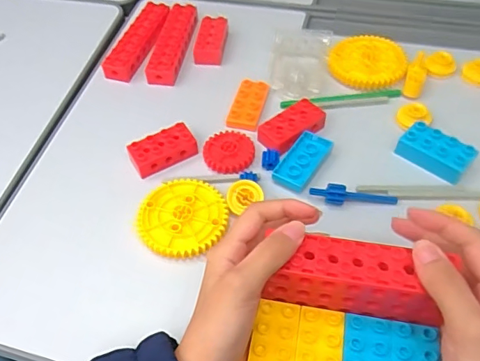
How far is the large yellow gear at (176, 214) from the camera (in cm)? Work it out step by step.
Edge pixels: (135, 218), (229, 218)
True size ~ 8.3 cm
Apparent size = 229 - 135 = 94 px
Focal length ~ 460 px
Depth = focal length * true size / apparent size = 460 * 8.3 / 94 = 40.6 cm
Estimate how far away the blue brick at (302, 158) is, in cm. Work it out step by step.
Edge pixels: (320, 136), (283, 187)
True size ~ 6.0 cm
Apparent size = sqrt((320 - 283)**2 + (187 - 136)**2) = 63 px
Depth = focal length * true size / apparent size = 460 * 6.0 / 63 = 43.8 cm
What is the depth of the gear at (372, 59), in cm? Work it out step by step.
Edge pixels: (326, 63), (408, 63)
True size ~ 9.0 cm
Apparent size = 408 - 326 = 82 px
Depth = focal length * true size / apparent size = 460 * 9.0 / 82 = 50.5 cm
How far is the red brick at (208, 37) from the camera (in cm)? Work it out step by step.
Edge pixels: (218, 16), (207, 65)
True size ~ 5.9 cm
Apparent size = sqrt((218 - 207)**2 + (65 - 16)**2) = 50 px
Depth = focal length * true size / apparent size = 460 * 5.9 / 50 = 54.3 cm
